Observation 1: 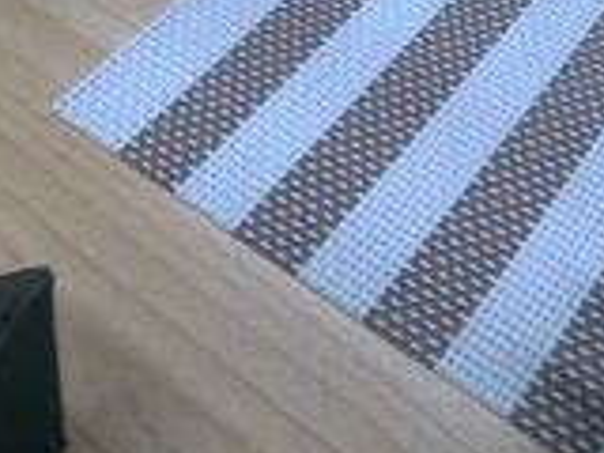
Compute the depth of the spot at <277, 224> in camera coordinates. 0.119 meters.
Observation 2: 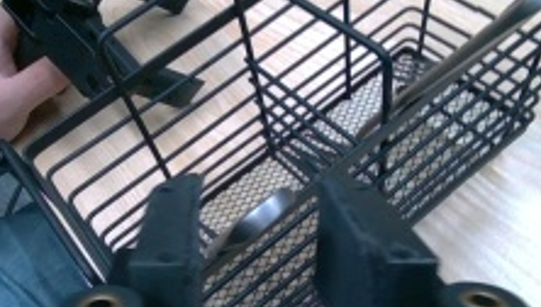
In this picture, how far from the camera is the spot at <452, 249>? 0.271 meters.
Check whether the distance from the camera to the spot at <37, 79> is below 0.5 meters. Yes.
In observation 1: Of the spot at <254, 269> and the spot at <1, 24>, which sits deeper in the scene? The spot at <1, 24>.
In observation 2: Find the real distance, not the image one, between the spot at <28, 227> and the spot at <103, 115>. 0.121 meters.
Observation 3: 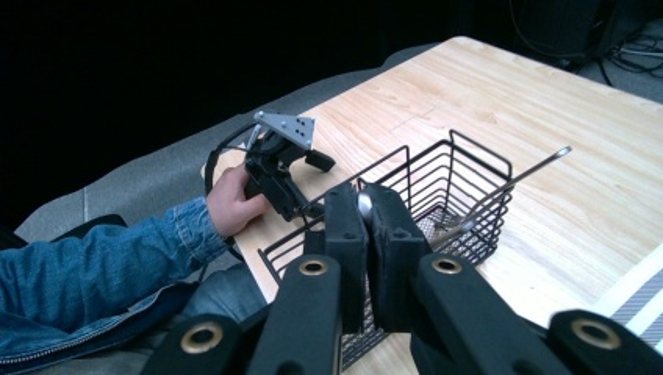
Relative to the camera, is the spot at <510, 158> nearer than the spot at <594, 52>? Yes.
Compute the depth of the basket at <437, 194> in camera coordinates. 0.437 meters.
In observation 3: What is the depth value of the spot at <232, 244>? 0.453 meters.
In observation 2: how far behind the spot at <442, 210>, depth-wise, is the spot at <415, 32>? 0.072 meters.
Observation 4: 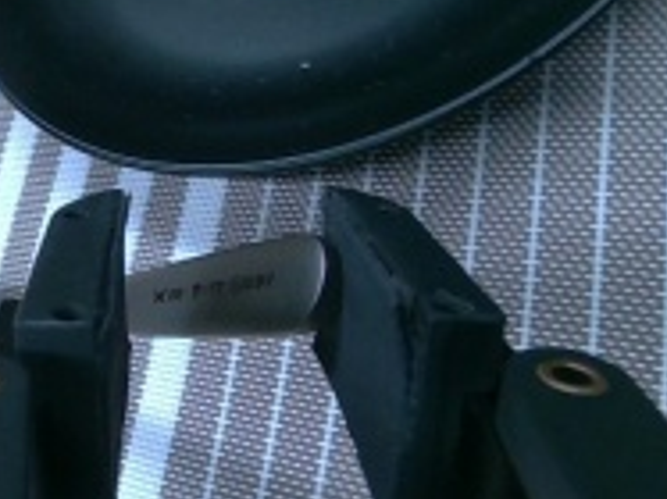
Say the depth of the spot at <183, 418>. 0.190 meters.
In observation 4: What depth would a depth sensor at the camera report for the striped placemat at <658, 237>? 0.177 meters.
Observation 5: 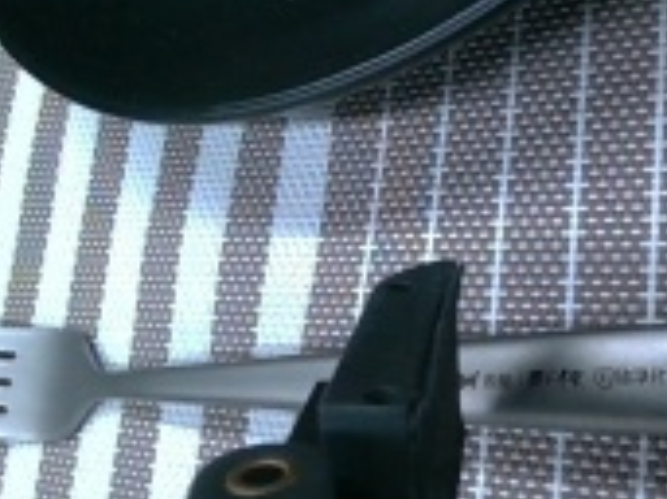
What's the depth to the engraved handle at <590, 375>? 0.088 meters.
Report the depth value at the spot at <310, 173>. 0.162 meters.
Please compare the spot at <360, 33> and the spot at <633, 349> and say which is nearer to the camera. The spot at <633, 349>.
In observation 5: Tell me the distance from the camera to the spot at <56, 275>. 0.203 meters.
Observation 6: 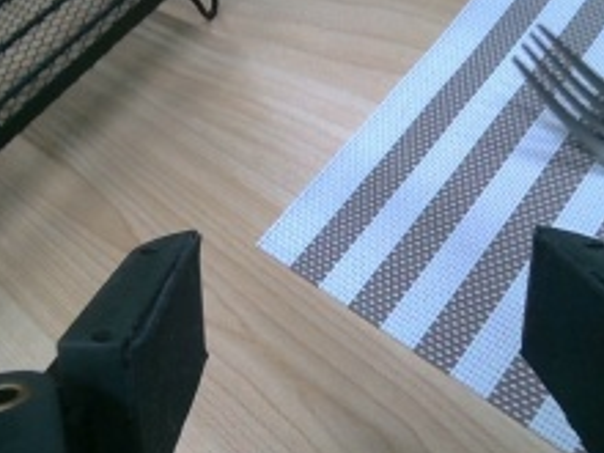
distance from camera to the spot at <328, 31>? 0.232 meters.
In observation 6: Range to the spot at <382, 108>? 0.206 meters.
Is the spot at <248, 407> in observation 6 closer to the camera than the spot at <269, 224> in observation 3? Yes.
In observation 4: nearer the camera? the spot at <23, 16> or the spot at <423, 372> The spot at <423, 372>.
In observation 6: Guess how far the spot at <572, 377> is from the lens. 0.087 meters.
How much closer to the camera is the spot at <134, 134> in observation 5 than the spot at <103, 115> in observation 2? 0.158 meters.
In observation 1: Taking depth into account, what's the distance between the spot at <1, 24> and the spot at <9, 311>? 0.077 meters.
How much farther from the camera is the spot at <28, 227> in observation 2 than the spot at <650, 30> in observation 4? 0.207 meters.
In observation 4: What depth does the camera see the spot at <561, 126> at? 0.189 meters.
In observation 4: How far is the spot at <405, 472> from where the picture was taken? 0.081 meters.
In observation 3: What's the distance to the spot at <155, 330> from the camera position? 0.419 meters.
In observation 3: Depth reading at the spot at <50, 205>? 1.548 meters.
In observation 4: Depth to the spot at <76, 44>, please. 0.214 meters.
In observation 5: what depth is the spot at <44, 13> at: 0.183 meters.
